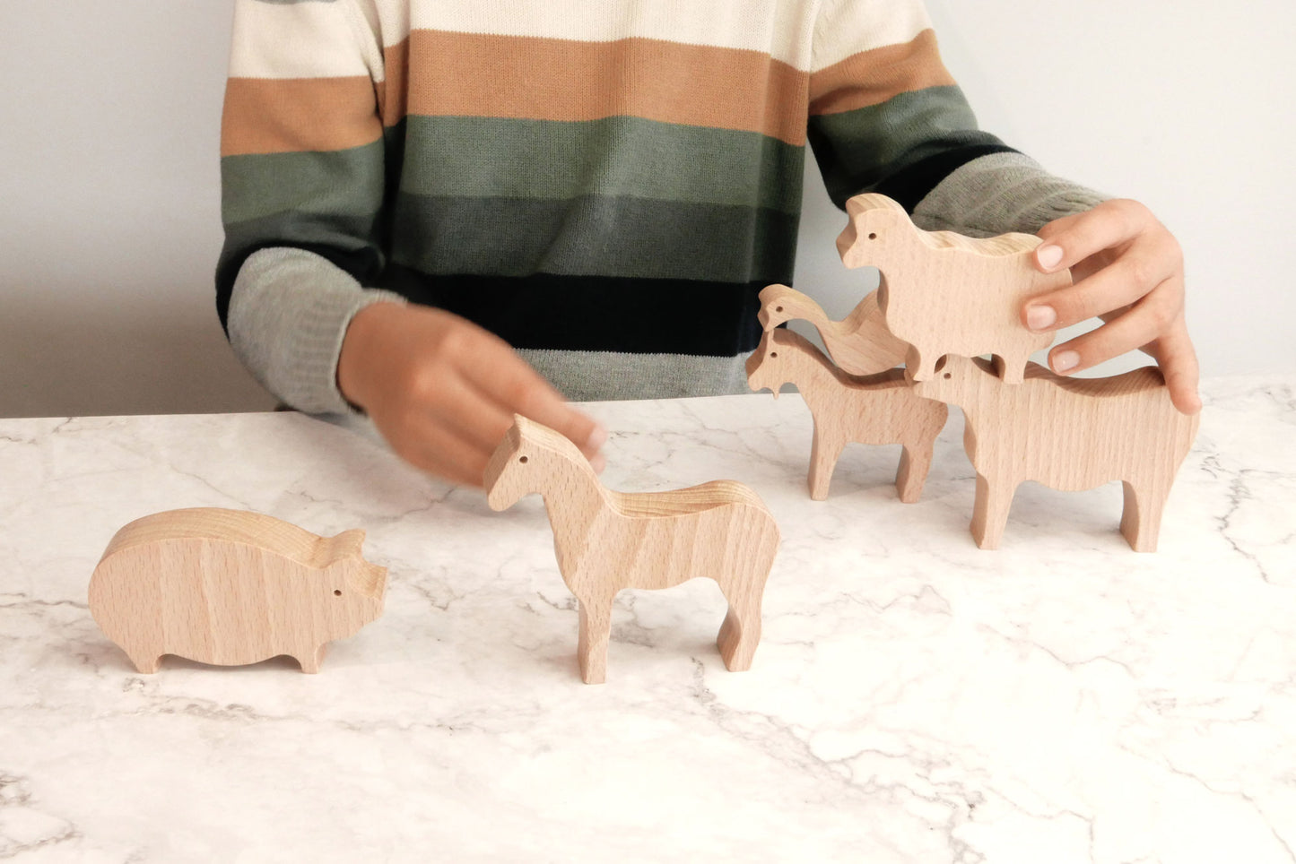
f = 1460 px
1. How far does the wooden toy animal near (x=232, y=588) extend at its longest in inches?
~4.8 inches.
2. How long do you think the wooden toy horse near (x=638, y=538) is in inches?
~5.0 inches.
3. What's the range from the camera to the wooden toy horse near (x=638, y=538) in inches?
~23.9 inches.
